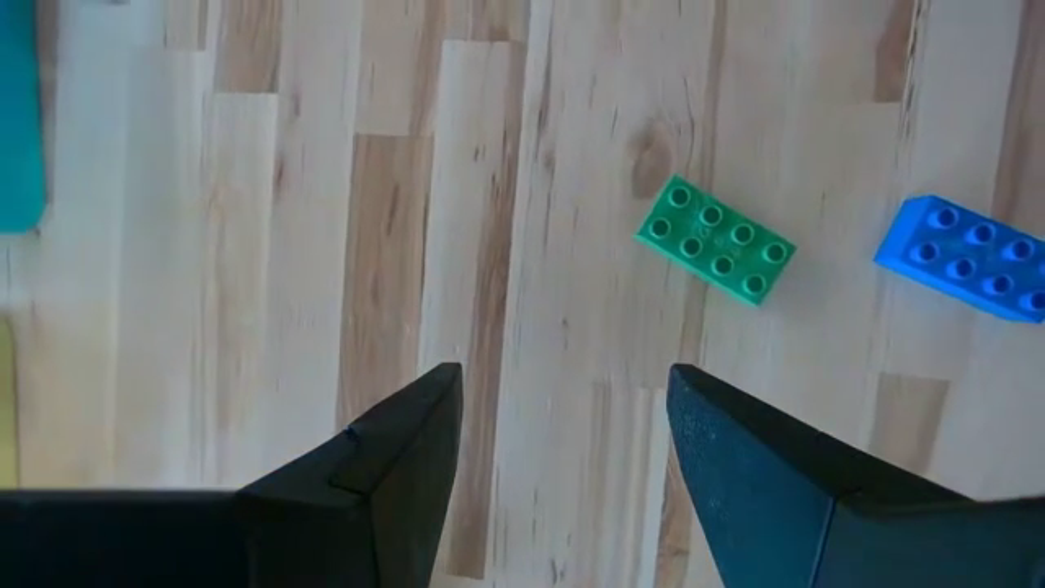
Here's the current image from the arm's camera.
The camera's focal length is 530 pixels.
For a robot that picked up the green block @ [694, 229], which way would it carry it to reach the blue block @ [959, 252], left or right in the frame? right
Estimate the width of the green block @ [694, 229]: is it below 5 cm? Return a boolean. True
